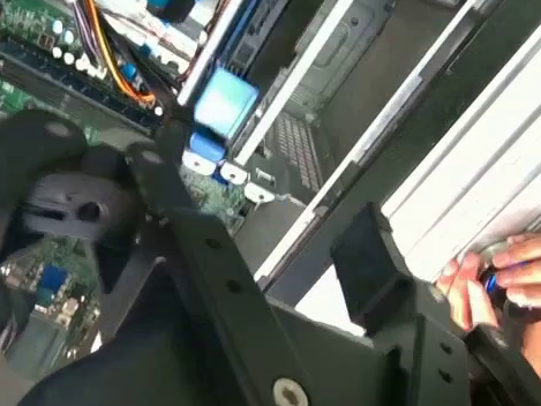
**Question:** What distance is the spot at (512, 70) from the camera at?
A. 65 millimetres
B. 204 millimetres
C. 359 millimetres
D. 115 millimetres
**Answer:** C

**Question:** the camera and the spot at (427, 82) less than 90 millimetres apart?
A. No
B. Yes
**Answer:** A

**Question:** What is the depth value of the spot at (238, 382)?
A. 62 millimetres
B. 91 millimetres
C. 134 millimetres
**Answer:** A

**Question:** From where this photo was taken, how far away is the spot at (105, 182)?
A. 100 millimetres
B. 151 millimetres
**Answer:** A

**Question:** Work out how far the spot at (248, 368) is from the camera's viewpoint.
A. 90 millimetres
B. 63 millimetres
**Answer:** B

